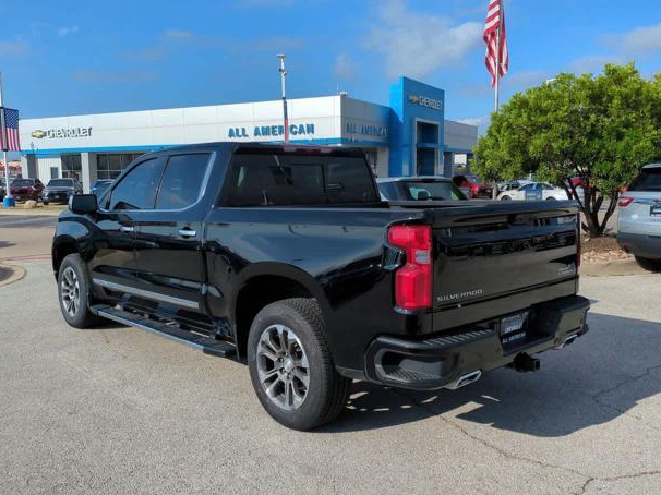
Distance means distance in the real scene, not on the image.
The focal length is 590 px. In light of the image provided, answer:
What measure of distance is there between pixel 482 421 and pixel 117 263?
11.5 ft

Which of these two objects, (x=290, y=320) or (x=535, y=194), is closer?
(x=290, y=320)

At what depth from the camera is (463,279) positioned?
3.31 metres

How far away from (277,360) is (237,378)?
1.06m

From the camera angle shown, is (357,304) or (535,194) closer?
(357,304)

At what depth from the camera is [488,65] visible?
20787 mm

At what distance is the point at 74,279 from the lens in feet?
20.4

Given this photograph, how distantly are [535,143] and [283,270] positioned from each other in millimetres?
8506

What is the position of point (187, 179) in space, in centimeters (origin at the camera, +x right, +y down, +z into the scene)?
(-117, -56, 480)

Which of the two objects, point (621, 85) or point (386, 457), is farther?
point (621, 85)

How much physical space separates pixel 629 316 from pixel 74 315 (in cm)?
619

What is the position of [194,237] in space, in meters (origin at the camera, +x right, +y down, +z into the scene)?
(-1.02, -0.08, 4.41)

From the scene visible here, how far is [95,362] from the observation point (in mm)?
5203

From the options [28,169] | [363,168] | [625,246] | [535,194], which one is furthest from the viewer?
[28,169]

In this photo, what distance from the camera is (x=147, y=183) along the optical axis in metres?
5.26

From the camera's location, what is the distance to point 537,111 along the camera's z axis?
437 inches

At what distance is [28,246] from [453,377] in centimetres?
1407

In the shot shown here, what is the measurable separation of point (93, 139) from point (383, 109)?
22625mm

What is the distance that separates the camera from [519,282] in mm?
3729

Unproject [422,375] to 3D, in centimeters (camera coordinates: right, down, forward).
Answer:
(49, 69, 315)

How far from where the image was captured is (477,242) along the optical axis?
133 inches

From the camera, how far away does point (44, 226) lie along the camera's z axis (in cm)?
2154

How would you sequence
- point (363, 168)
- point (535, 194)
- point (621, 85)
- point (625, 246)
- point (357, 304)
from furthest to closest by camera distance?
point (535, 194) → point (621, 85) → point (625, 246) → point (363, 168) → point (357, 304)
